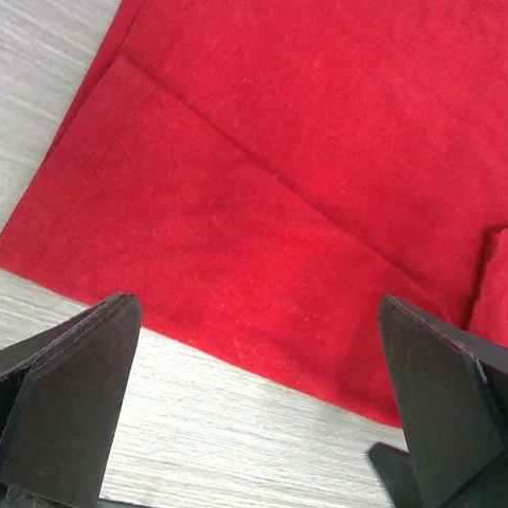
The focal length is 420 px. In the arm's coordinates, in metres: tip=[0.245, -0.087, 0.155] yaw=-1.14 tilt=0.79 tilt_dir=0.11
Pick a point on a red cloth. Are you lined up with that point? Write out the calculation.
Red cloth: pixel (420, 126)
Spot straight below the gripper: (198, 255)
Offset right in the image: about 0.168 m
Offset up in the image: about 0.092 m
Image right, in the arm's axes = (cos(yaw), sin(yaw)) = (cos(-1.14), sin(-1.14)) = (0.418, -0.909)
Image up, in the arm's axes = (-sin(yaw), cos(yaw)) = (0.909, 0.418)
Move = offset right * image right + offset up * image up = 0.168 * (0.418, -0.909) + 0.092 * (0.909, 0.418) = (0.154, -0.114) m
New position = tip + move = (0.245, -0.087) + (0.154, -0.114) = (0.399, -0.201) m
Distance to move = sqrt(0.154^2 + (-0.114)^2) = 0.192 m
Lined up (within 0.02 m)? 0.192 >= 0.02, so no
